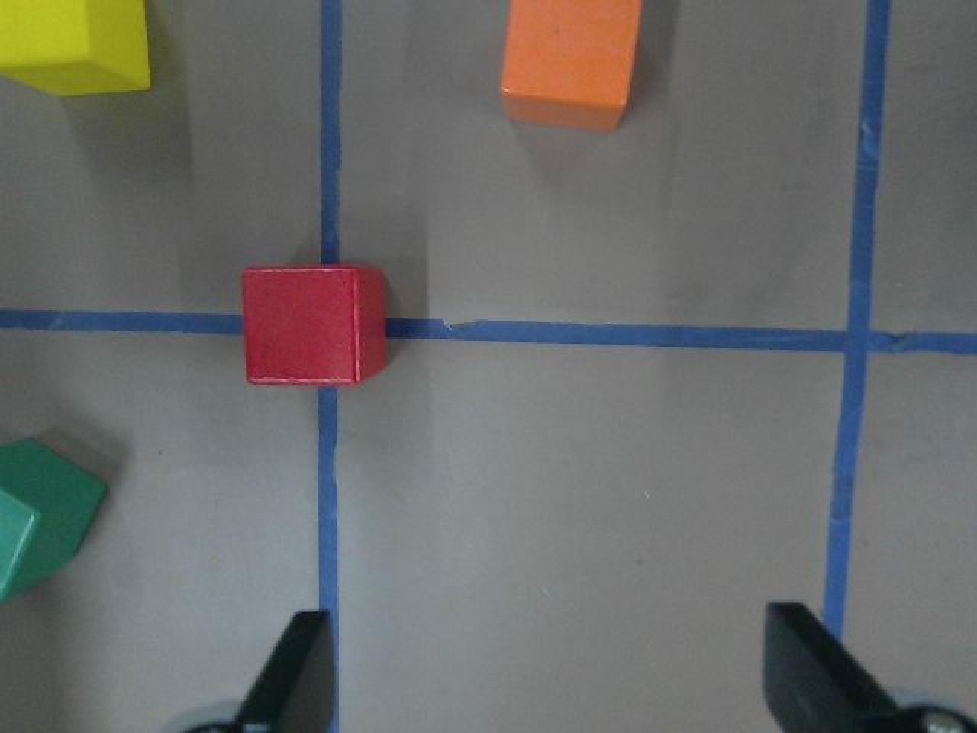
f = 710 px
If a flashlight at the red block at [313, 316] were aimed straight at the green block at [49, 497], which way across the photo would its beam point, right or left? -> Left.
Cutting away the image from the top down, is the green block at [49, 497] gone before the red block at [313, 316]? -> No.
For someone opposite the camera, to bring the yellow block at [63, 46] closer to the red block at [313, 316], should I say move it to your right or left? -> Left.
